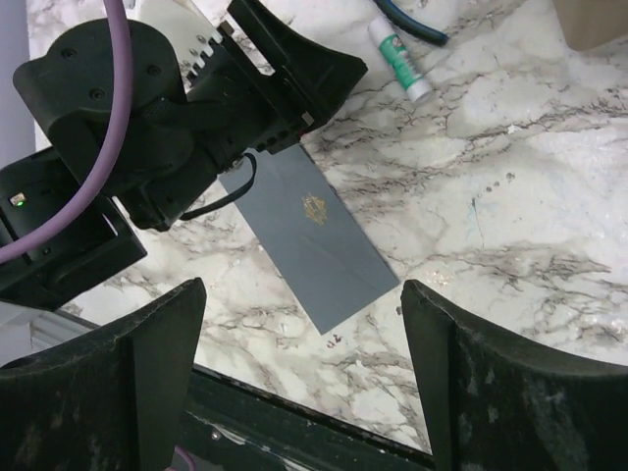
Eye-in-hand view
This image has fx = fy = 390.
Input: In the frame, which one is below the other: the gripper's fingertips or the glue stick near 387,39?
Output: the gripper's fingertips
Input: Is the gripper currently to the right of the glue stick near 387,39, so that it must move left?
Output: no
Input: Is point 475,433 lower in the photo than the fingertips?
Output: yes
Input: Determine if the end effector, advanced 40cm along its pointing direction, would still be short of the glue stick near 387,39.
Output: no
